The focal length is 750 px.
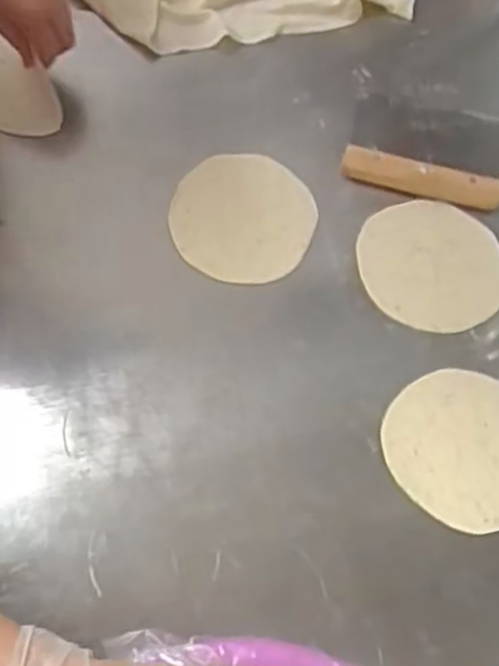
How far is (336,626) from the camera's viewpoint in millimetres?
557

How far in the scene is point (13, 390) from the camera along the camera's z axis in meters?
0.602

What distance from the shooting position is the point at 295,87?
74.8 cm

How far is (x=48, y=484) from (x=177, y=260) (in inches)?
8.70

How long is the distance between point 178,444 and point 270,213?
231mm

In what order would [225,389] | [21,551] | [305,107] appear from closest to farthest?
[21,551] < [225,389] < [305,107]

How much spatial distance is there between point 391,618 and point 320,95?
48.7 cm

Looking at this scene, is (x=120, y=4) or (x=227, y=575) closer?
(x=227, y=575)

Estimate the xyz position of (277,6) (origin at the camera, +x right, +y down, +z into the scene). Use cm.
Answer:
(2.8, -33.6, 78.0)

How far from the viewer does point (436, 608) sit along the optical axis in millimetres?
561

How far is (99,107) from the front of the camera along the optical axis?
750 mm

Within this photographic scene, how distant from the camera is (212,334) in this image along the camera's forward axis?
0.636m

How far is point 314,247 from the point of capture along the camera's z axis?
0.677 m

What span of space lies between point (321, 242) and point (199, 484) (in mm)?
246

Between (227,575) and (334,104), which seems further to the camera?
(334,104)

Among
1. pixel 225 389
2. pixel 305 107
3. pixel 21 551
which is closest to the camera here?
pixel 21 551

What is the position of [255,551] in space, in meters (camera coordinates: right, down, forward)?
(0.004, 0.168, 0.571)

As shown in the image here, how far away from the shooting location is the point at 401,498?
23.21 inches

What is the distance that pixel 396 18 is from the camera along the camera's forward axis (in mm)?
794

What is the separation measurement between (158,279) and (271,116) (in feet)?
0.707

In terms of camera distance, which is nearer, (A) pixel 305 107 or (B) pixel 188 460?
(B) pixel 188 460

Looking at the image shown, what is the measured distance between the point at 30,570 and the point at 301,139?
1.506ft

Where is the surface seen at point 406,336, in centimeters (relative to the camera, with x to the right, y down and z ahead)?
(13.6, 0.4, 65.2)
